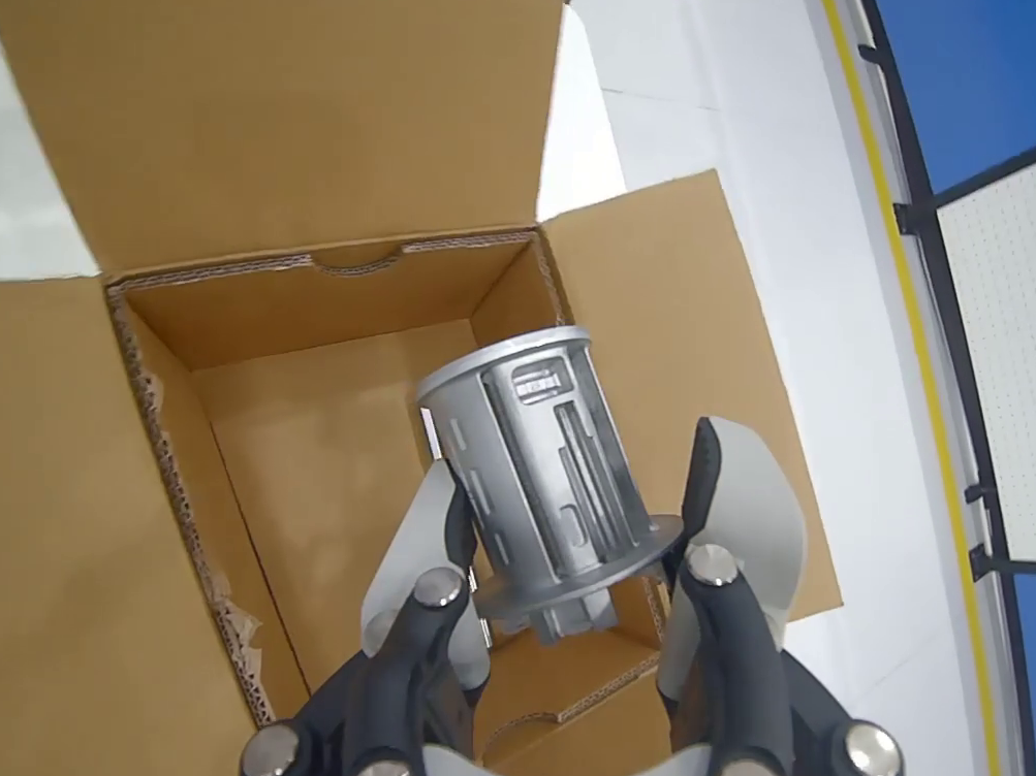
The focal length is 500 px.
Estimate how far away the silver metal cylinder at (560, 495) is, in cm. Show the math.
True size ≈ 6.4 cm
Edges: (513, 337), (599, 627)
Apparent size = √((599 - 513)² + (627 - 337)²) = 302 px
Depth = focal length × true size / apparent size = 500 × 6.4 / 302 = 10.6 cm
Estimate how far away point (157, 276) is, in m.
0.223
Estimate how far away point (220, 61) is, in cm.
18.1
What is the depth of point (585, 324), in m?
0.324
